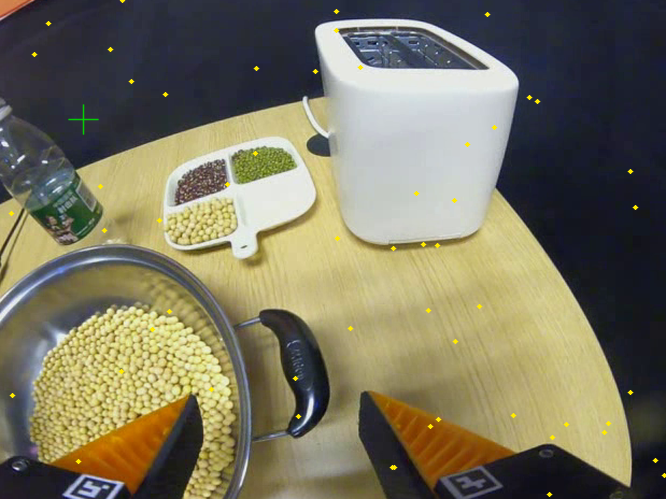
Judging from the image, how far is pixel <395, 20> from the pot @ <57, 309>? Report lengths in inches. Roughly 18.1in
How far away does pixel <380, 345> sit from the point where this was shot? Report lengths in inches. Roughly 9.4in
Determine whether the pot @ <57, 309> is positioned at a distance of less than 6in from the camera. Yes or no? No
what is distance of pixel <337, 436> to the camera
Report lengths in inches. Roughly 7.7in
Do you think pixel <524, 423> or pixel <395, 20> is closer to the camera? Pixel <524, 423>
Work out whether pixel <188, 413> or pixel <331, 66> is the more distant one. Pixel <331, 66>
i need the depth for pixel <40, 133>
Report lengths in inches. Roughly 7.8in
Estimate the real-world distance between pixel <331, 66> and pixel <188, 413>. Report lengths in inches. Roughly 9.1in
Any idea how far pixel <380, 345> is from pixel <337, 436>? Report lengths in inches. Roughly 3.1in
